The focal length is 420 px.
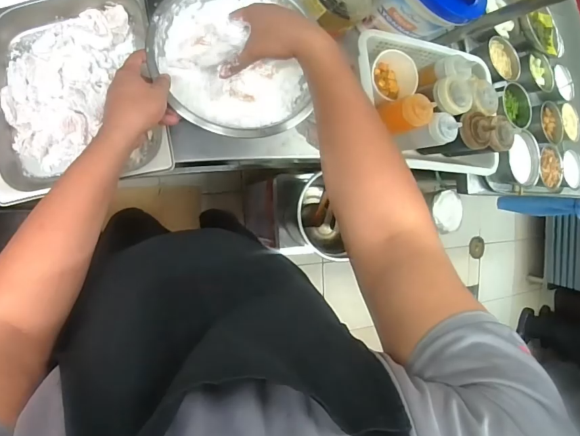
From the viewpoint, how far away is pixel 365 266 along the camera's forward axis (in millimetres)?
431

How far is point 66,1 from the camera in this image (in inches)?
21.42

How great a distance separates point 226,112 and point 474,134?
1.318 feet

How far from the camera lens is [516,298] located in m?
2.035

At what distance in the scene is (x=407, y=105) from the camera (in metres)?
0.611

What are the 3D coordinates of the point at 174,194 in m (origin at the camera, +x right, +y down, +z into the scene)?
(-0.393, -0.084, 1.387)

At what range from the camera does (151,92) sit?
1.504 ft

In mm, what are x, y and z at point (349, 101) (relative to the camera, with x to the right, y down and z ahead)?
(66, -124, 430)

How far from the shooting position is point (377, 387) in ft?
0.771

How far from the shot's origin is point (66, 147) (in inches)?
21.47

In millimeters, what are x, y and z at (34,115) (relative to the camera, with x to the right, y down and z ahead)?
(-376, -170, 533)

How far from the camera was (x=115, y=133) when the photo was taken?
1.385 ft

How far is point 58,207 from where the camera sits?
36.7 centimetres
